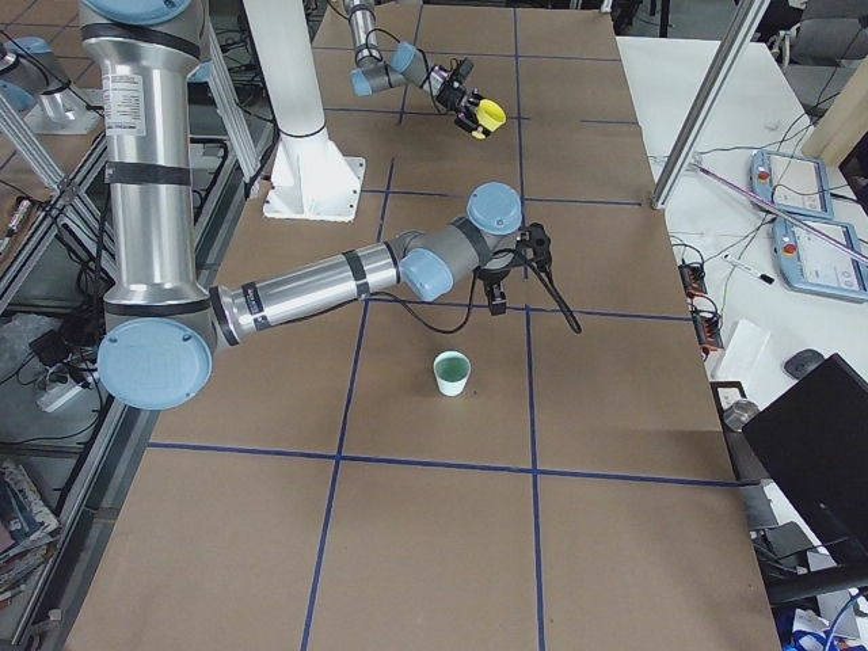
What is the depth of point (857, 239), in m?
1.491
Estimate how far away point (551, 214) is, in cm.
143.5
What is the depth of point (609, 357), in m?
1.159
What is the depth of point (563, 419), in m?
1.070
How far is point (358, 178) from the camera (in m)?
1.484
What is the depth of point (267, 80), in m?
1.171
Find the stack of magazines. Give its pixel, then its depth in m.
(29, 529), 1.518 m
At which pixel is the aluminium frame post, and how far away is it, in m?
(746, 23), 1.015 m
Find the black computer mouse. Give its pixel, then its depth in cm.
(799, 362), 123.2 cm
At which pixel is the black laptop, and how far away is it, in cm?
(813, 444), 83.0 cm
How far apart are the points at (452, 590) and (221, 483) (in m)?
0.490
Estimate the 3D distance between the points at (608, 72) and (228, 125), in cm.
137.9
